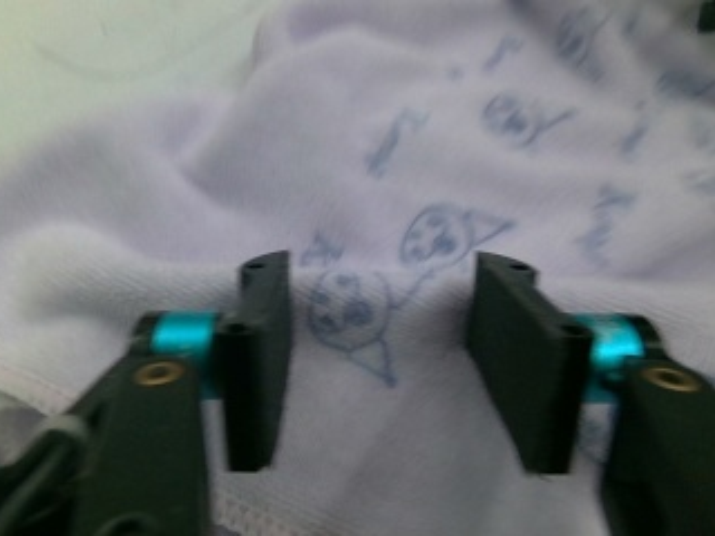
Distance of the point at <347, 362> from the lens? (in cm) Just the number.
11.0
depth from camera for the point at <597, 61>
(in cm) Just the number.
18.9
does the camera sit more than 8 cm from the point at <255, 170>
yep
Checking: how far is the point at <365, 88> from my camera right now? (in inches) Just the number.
6.7
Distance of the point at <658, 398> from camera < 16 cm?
yep
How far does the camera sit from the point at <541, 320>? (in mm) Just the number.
79
